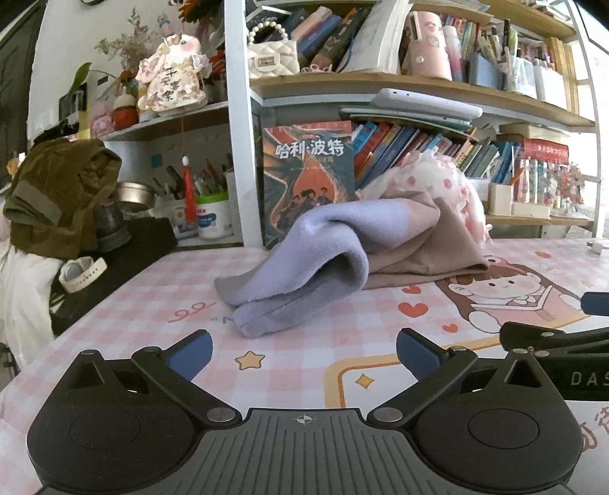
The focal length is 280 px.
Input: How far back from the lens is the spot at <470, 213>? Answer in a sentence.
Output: That's 0.428 m.
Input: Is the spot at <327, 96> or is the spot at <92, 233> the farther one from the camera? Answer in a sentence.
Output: The spot at <327, 96> sits farther back.
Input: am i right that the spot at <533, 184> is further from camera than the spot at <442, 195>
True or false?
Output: True
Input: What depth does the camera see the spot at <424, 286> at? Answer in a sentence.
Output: The depth is 0.333 m.
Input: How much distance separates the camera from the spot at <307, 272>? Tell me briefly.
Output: 0.220 m.
